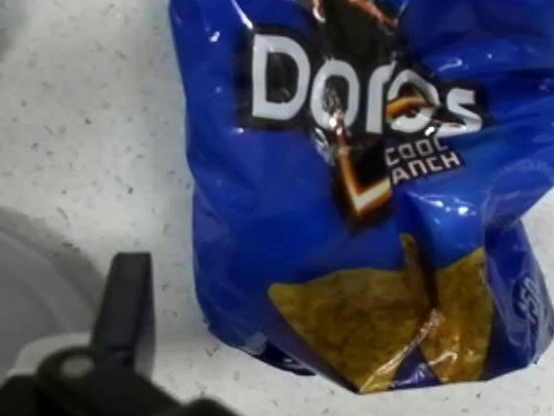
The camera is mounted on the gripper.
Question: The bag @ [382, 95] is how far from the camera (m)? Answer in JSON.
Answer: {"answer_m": 0.190}

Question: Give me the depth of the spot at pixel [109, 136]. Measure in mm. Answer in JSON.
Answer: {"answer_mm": 244}

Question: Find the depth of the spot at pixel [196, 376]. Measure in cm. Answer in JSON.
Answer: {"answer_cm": 28.0}

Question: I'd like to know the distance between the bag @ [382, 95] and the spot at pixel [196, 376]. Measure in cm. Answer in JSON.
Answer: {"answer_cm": 13.4}

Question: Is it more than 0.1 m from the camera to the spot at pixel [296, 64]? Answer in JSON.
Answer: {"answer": true}

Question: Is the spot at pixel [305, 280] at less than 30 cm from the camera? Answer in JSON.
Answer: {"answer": true}

